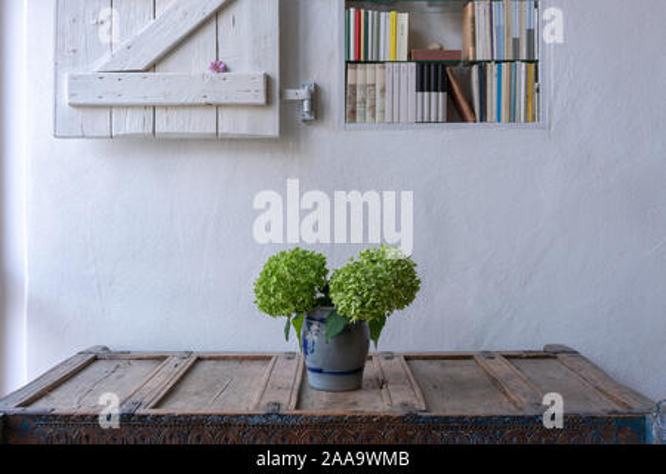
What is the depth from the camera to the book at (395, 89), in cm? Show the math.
Edges: (396, 63), (396, 122)
True size parallel to the image plane ≈ 21.3 cm
Size in the image = 122 − 63 = 59 px
Focal length ≈ 570 px
Depth = focal length × true size ÷ size in the image = 570 × 21.3 ÷ 59 = 205.8 cm
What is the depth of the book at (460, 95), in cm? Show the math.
Edges: (446, 67), (472, 123)
True size parallel to the image plane ≈ 22.6 cm
Size in the image = √((472 − 446)² + (123 − 67)²) = 62 px
Depth = focal length × true size ÷ size in the image = 570 × 22.6 ÷ 62 = 207.8 cm
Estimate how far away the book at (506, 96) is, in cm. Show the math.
Edges: (507, 63), (506, 123)
True size parallel to the image plane ≈ 21.9 cm
Size in the image = √((507 − 506)² + (123 − 63)²) = 60 px
Depth = focal length × true size ÷ size in the image = 570 × 21.9 ÷ 60 = 208.1 cm
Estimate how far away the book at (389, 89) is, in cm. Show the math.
Edges: (389, 63), (388, 123)
True size parallel to the image plane ≈ 21.8 cm
Size in the image = √((389 − 388)² + (123 − 63)²) = 60 px
Depth = focal length × true size ÷ size in the image = 570 × 21.8 ÷ 60 = 207.1 cm
